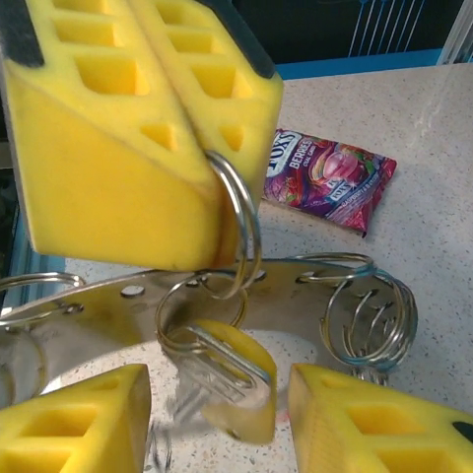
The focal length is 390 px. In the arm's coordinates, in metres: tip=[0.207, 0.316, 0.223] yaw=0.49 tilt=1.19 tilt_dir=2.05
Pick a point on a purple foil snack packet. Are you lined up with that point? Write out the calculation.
Purple foil snack packet: pixel (333, 181)
Going straight down, the gripper lands at: (219, 383)
Gap right in the image ≈ 0.128 m
Gap up in the image ≈ 0.283 m
Image right, in the arm's axes = (cos(yaw), sin(yaw)) = (cos(0.49), sin(0.49)) = (0.882, 0.471)
Image up, in the arm's axes = (-sin(yaw), cos(yaw)) = (-0.471, 0.882)
Move = gap right * image right + gap up * image up = 0.128 * (0.882, 0.471) + 0.283 * (-0.471, 0.882) = (-0.020, 0.310) m
Target = tip + move = (0.207, 0.316) + (-0.020, 0.310) = (0.187, 0.626) m
Length of the move = sqrt((-0.020)^2 + 0.310^2) = 0.311 m
Lined up (within 0.02 m)? 0.311 >= 0.02, so no
